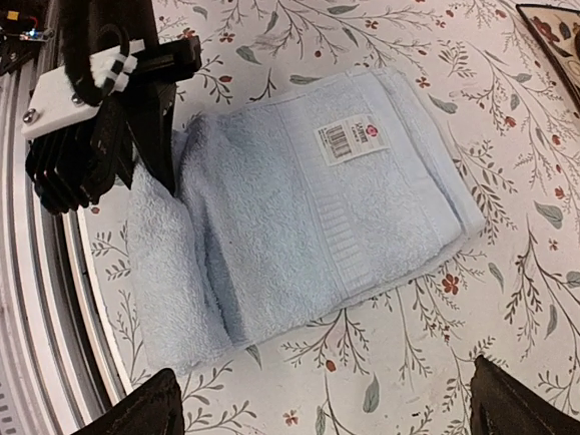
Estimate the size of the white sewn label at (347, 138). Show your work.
True size ≈ 5.0 cm
Endpoints: (320, 147), (381, 128)
Size in pixels = √((381 − 320)² + (147 − 128)²) = 64 px
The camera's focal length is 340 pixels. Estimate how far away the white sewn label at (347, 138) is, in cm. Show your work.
Depth = focal length × true size / size in pixels = 340 × 5.0 / 64 = 26.6 cm
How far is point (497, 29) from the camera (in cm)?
30.7
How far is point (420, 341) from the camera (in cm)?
21.4
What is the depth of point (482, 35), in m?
0.302
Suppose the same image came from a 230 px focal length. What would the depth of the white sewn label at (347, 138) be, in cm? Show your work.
Depth = focal length × true size / size in pixels = 230 × 5.0 / 64 = 18.0 cm
